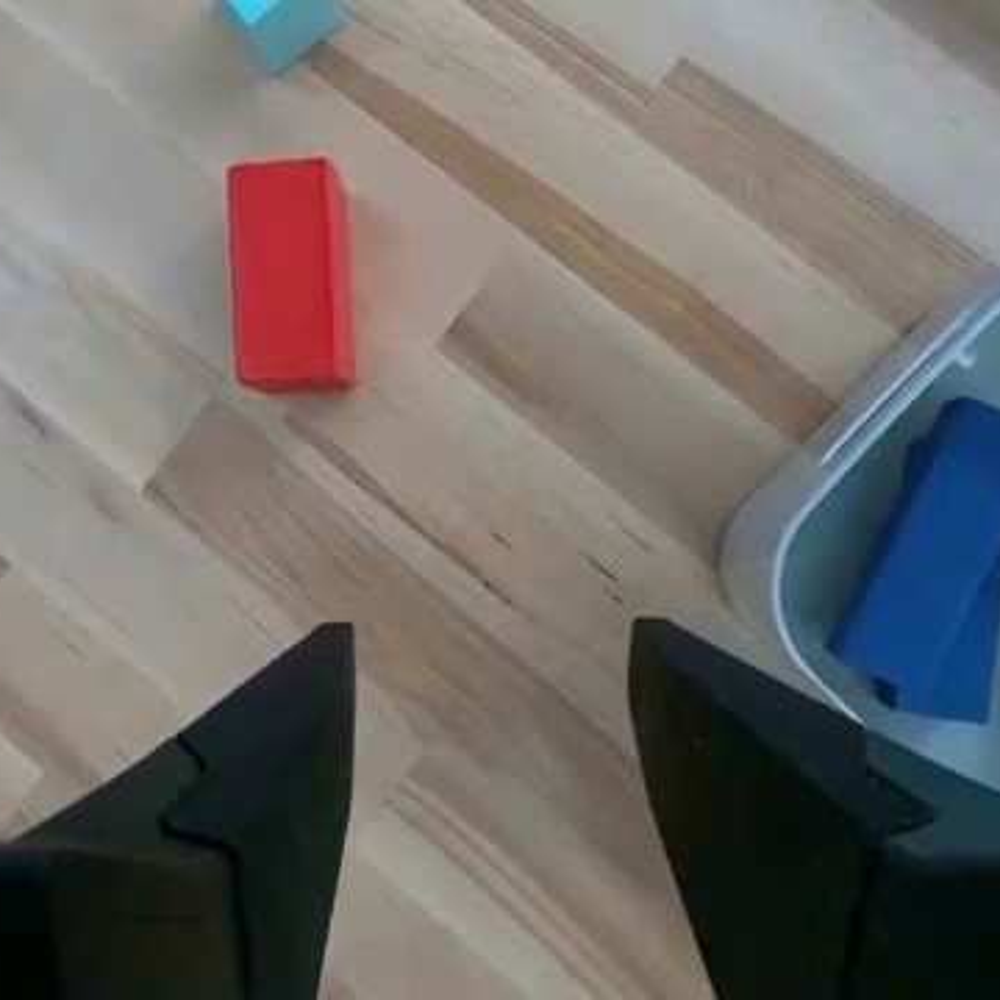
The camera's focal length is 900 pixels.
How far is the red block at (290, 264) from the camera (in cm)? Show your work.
True size ≈ 6.3 cm
Endpoints: (286, 160), (296, 390)
Size in pixels = √((296 - 286)² + (390 - 160)²) = 230 px
Distance = focal length × true size / size in pixels = 900 × 6.3 / 230 = 24.7 cm
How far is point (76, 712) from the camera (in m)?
0.283
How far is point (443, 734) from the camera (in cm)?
27.5
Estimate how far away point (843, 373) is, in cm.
26.7
